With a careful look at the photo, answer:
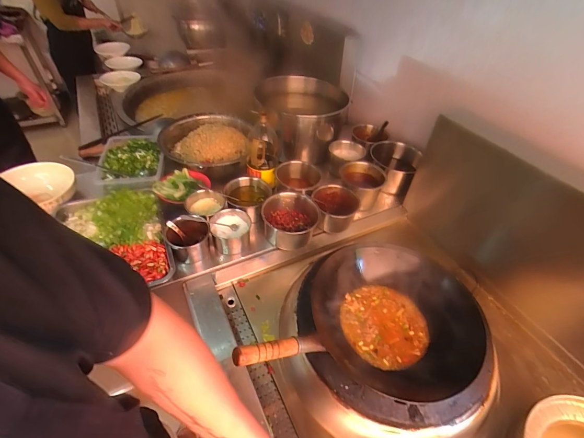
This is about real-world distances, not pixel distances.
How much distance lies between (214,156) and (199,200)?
0.226m

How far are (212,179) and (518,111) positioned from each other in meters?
1.173

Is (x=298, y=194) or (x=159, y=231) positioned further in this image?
(x=298, y=194)

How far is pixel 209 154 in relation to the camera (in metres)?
1.052

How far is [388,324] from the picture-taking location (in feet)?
2.433

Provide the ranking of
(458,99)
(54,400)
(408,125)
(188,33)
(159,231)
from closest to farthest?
(54,400), (159,231), (458,99), (408,125), (188,33)

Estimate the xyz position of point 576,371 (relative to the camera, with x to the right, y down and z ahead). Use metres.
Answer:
(0.699, 0.374, 0.728)

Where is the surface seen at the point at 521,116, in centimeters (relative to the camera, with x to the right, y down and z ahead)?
(87.6, -39.2, 113.3)

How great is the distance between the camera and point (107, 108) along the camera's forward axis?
5.342ft

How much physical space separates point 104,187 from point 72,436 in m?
0.895

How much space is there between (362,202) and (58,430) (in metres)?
0.903

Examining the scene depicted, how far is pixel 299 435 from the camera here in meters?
0.618

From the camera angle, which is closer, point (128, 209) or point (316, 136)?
point (128, 209)

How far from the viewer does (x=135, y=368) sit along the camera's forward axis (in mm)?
341

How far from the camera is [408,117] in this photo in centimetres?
135.1

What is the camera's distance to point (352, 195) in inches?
39.58

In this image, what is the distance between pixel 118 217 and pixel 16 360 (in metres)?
0.762

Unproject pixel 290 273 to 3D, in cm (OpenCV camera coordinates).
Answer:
(-0.5, 16.9, 91.4)

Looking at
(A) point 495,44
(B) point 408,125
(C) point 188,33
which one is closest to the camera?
(A) point 495,44

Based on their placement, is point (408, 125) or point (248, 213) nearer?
point (248, 213)

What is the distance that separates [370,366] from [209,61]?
180.8 cm

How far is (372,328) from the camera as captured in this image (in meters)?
0.732

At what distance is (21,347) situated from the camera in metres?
0.182
